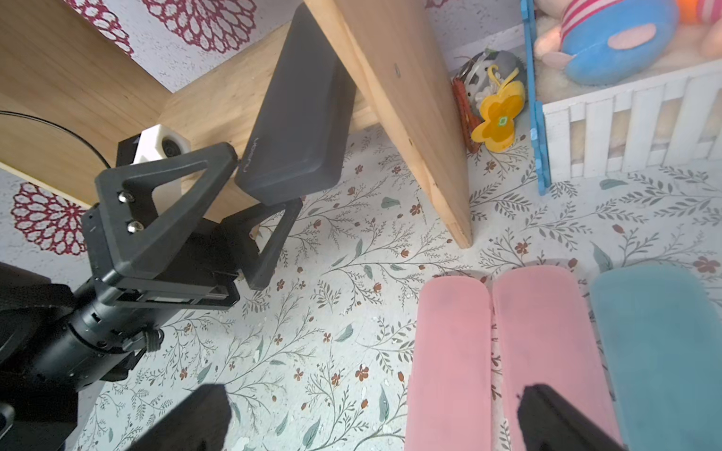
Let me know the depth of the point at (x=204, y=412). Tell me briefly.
Estimated at 9.1 centimeters.
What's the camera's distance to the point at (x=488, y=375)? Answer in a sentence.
Its depth is about 29.1 centimeters.
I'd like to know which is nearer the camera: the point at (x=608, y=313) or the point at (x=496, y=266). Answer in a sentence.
The closer one is the point at (x=608, y=313).
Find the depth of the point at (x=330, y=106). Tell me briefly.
Estimated at 19.6 centimeters.
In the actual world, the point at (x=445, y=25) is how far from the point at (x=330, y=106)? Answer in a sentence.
The distance is about 41.0 centimeters.
